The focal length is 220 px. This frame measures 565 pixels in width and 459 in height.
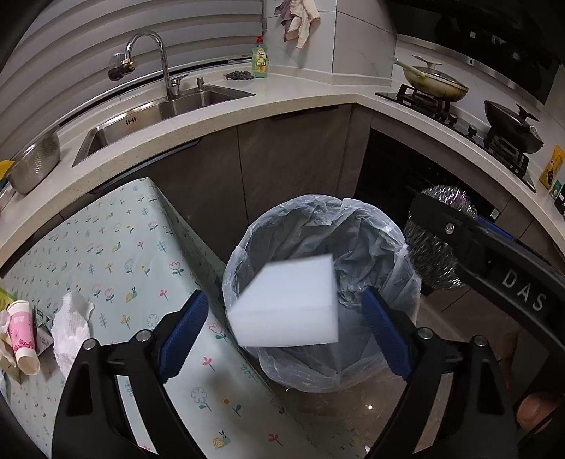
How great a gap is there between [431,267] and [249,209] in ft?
2.188

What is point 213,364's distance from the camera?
17.2 centimetres

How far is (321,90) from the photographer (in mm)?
655

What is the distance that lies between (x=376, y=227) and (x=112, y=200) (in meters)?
0.490

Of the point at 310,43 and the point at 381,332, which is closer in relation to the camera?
the point at 381,332

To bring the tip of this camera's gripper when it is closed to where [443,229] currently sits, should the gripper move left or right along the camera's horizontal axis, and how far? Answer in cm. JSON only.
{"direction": "right", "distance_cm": 8.3}

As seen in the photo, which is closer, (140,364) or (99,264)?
(140,364)

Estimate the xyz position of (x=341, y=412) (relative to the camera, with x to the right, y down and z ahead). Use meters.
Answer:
(0.235, 0.741, 0.624)

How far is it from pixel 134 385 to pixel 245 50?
51.10 inches

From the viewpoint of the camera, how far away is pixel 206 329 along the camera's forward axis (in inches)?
7.72

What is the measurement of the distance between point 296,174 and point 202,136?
1.343 feet

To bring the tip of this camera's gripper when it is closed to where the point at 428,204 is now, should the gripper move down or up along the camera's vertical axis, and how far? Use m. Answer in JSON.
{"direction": "up", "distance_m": 0.049}

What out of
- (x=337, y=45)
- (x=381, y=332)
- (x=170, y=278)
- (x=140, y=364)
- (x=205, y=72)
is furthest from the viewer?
(x=205, y=72)

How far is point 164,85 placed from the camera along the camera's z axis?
0.700 metres

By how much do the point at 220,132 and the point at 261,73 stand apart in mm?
594

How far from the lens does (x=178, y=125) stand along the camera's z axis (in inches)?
16.37

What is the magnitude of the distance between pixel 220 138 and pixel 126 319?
1.500 feet

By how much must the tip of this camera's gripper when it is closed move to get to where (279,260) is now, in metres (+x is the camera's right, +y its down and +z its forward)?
(-0.007, 0.022, 0.263)

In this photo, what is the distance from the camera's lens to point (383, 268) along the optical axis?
0.311 meters

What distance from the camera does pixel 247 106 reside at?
0.484m

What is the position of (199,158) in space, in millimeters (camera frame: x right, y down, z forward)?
(-210, -177, 499)

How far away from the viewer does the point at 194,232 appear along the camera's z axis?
1.924ft

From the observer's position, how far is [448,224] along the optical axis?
0.086 meters

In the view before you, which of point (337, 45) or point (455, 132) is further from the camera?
point (337, 45)

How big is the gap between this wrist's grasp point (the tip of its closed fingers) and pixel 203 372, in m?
0.132

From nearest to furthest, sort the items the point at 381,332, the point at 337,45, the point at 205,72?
the point at 381,332 → the point at 337,45 → the point at 205,72

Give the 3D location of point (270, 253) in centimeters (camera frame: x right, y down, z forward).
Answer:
(-2.1, 4.0, 35.7)
